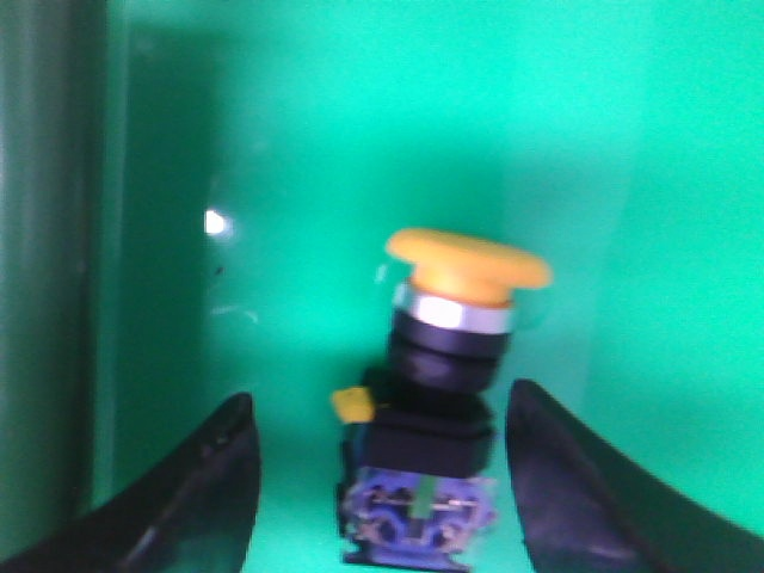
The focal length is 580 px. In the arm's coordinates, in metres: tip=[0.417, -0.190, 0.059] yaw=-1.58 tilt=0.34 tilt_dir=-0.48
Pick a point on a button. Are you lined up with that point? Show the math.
Button: pixel (439, 394)
Going straight down, the gripper lands at: (390, 432)
Gap right in the image ≈ 0.010 m
Gap up in the image ≈ 0.007 m
Image right, in the arm's axes = (cos(yaw), sin(yaw)) = (cos(-1.58), sin(-1.58)) = (-0.009, -1.000)
Image up, in the arm's axes = (-sin(yaw), cos(yaw)) = (1.000, -0.009)
Move = gap right · image right + gap up · image up = 0.010 · (-0.009, -1.000) + 0.007 · (1.000, -0.009) = (0.007, -0.010) m
New position = tip + move = (0.417, -0.190) + (0.007, -0.010) = (0.424, -0.200) m
Distance to move = √(0.007² + (-0.010)²) = 0.012 m
Lined up (within 0.02 m)? 0.012 < 0.02, so yes
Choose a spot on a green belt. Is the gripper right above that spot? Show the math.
Green belt: pixel (359, 143)
Going straight down, the gripper lands at: (390, 432)
Gap right in the image ≈ -0.002 m
Gap up in the image ≈ 0.061 m
Image right, in the arm's axes = (cos(yaw), sin(yaw)) = (cos(-1.58), sin(-1.58)) = (-0.009, -1.000)
Image up, in the arm's axes = (-sin(yaw), cos(yaw)) = (1.000, -0.009)
Move = gap right · image right + gap up · image up = -0.002 · (-0.009, -1.000) + 0.061 · (1.000, -0.009) = (0.061, 0.001) m
New position = tip + move = (0.417, -0.190) + (0.061, 0.001) = (0.478, -0.189) m
Distance to move = √(0.061² + 0.001²) = 0.061 m
Lined up (within 0.02 m)? 0.061 ≥ 0.02, so no
